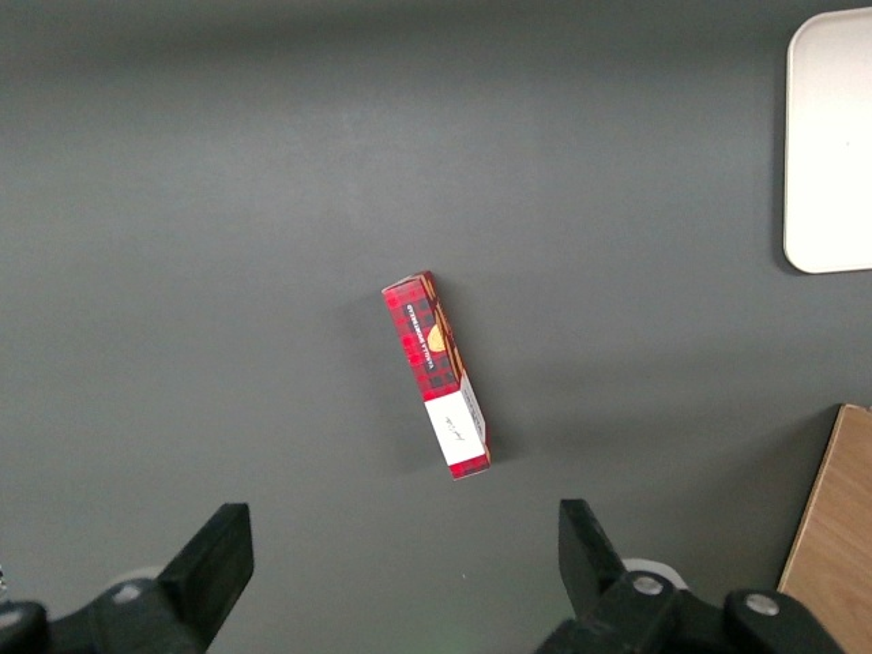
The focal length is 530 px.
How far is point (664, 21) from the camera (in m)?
0.559
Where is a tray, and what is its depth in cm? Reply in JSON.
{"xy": [833, 136], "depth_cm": 56.6}
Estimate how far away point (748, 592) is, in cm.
10.0
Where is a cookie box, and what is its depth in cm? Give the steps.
Position in the image: (436, 375)
Edge pixels: (404, 280), (477, 472)
Size in the image = sqrt((477 - 404)^2 + (472 - 280)^2) = 205 px
Physical size: about 21.4 cm
Distance from the camera = focal length * physical size / size in the image = 530 * 21.4 / 205 = 55.3 cm
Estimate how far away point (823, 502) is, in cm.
60.3
